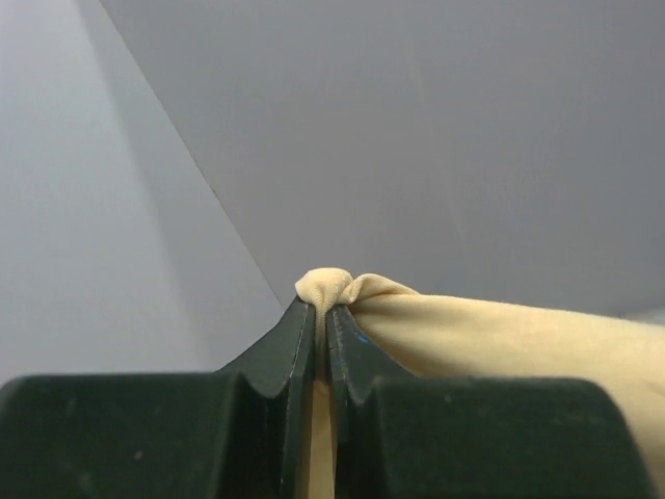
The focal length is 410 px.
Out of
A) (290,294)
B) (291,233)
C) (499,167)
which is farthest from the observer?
(290,294)

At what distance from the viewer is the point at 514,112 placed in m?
0.62

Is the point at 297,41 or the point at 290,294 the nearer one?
the point at 297,41

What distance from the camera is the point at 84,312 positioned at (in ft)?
1.37

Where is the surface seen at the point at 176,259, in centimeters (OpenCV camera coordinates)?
(-20.9, 0.9, 57.5)

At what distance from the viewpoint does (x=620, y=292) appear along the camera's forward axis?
2.537 feet

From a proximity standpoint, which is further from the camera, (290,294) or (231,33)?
(290,294)

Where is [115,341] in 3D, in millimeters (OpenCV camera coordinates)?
(-226, 95, 438)

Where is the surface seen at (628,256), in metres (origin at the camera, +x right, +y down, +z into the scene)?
(0.551, 0.005, 0.731)

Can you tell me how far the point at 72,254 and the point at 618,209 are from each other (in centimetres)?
81.4

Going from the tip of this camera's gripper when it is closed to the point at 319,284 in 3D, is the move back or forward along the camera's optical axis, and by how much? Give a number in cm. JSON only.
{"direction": "back", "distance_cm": 1.9}

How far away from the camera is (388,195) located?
71.0 centimetres

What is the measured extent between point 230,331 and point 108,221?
9.72 inches

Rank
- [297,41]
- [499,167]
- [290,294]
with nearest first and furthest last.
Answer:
1. [297,41]
2. [499,167]
3. [290,294]

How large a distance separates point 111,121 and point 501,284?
28.19 inches

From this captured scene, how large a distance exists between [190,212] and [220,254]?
0.09 metres

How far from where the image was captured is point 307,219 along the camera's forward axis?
2.448ft

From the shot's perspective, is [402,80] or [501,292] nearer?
[402,80]

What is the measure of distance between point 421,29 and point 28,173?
1.722ft

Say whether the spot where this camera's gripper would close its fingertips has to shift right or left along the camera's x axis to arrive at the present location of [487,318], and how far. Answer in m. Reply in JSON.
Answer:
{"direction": "right", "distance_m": 0.060}

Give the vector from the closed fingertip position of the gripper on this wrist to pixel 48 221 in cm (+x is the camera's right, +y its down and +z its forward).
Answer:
(-28.7, -5.1, 27.1)

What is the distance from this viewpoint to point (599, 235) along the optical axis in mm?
714

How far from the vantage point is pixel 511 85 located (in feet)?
1.97

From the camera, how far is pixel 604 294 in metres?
0.78

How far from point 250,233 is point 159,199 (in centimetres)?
21.4

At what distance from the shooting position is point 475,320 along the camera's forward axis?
5.68 inches

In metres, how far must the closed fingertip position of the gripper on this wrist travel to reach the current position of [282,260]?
0.65
